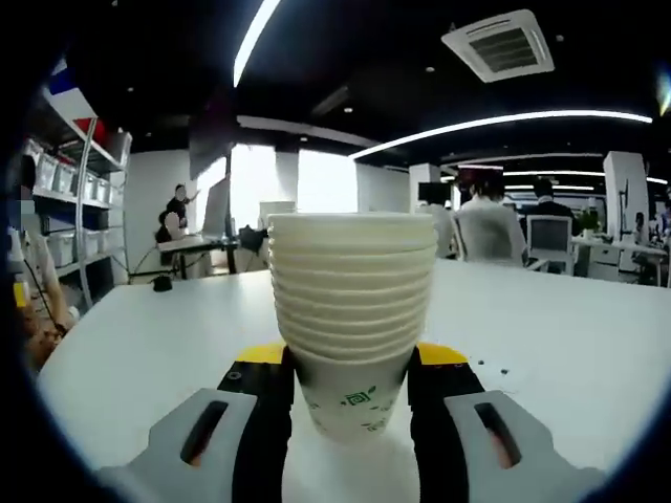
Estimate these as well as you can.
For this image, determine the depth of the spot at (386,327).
approx. 7.5 cm
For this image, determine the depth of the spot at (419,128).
approx. 427.8 cm
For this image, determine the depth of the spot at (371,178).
approx. 623.4 cm
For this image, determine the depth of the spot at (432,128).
approx. 418.9 cm
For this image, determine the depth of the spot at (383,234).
approx. 6.7 cm
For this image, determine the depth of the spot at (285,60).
approx. 211.6 cm
